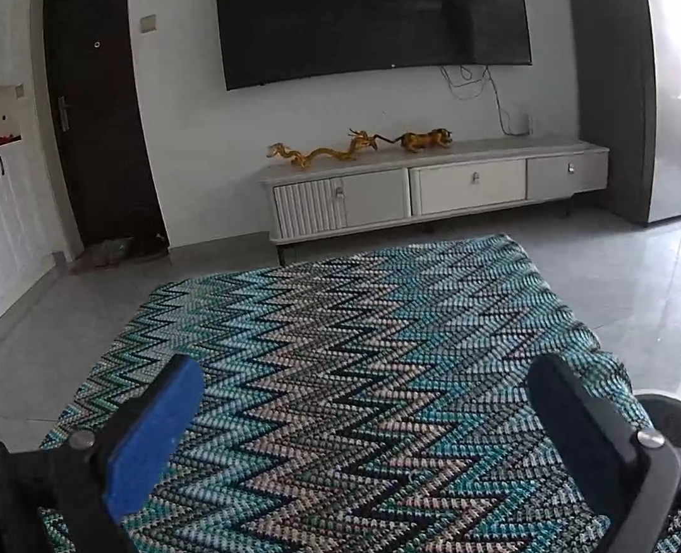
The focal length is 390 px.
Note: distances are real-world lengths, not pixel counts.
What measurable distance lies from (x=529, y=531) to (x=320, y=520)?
0.15m

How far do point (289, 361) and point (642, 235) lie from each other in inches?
76.74

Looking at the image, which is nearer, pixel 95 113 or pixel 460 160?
pixel 460 160

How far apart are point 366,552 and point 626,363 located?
1.03m

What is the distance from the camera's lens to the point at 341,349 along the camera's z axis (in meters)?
0.42

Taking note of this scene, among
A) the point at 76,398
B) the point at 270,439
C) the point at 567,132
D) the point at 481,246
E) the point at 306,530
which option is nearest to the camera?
the point at 306,530

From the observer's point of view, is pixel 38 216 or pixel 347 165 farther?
pixel 38 216

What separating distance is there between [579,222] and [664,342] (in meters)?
1.04

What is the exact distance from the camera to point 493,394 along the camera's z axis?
1.067 ft

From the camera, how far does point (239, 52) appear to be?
1533mm

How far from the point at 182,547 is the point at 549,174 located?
2047 millimetres

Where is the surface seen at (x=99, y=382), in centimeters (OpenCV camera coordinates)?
(-30.1, 13.7, 40.5)

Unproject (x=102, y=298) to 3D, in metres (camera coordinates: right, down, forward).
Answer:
(-1.258, 0.139, 1.768)

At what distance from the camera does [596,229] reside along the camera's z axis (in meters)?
1.67

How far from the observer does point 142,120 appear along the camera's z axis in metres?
1.69

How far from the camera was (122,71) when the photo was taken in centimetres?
204.2

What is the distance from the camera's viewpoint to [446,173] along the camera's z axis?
1670 mm

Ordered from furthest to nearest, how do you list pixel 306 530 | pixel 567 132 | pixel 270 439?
pixel 567 132 → pixel 270 439 → pixel 306 530

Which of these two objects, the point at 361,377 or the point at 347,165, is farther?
the point at 347,165

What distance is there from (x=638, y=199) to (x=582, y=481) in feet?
7.20

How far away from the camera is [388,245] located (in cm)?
178.0

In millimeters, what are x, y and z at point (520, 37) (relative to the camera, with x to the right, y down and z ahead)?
(948, -1263, 1614)

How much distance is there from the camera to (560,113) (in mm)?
1876
